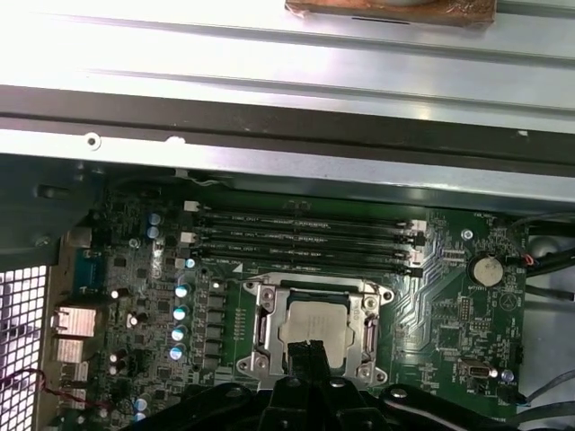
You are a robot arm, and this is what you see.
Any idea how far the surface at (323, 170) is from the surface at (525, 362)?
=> 258 millimeters
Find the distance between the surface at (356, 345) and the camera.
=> 236 millimeters
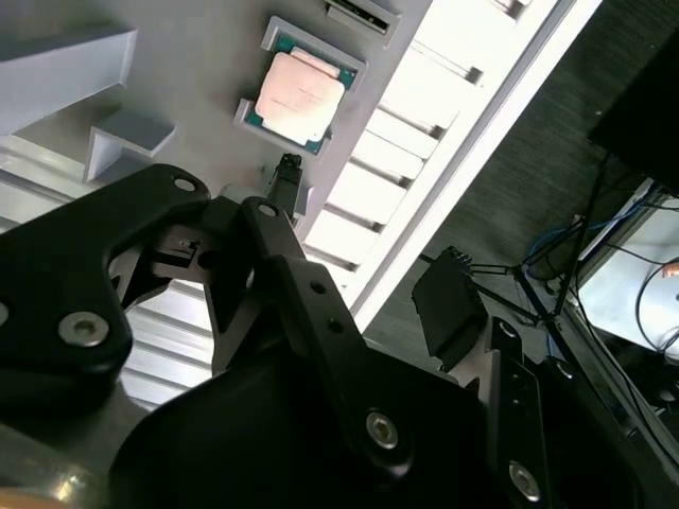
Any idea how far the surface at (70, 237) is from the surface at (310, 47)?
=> 192 millimeters
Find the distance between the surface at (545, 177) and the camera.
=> 1192 millimeters
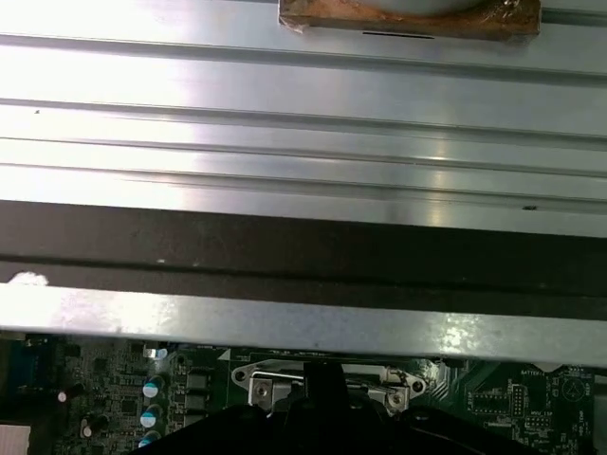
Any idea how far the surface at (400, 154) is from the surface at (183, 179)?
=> 136 millimeters
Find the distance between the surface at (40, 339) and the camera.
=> 198 millimeters
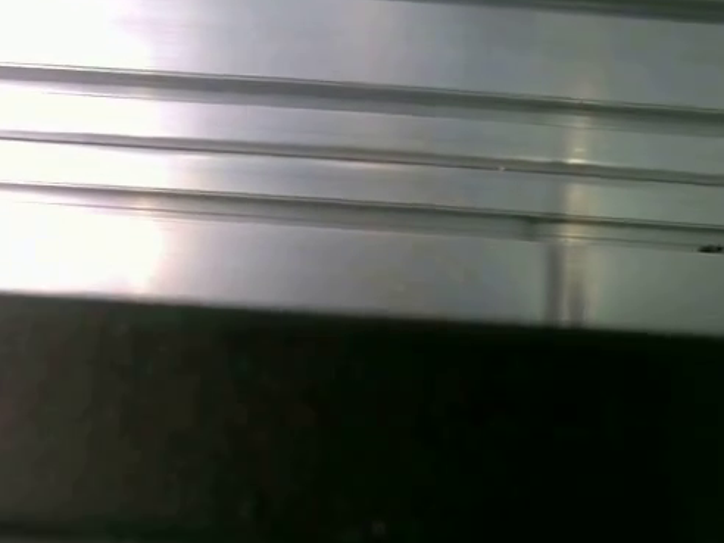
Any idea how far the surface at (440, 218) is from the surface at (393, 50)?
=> 59 millimeters
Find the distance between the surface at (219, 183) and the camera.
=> 202 millimeters
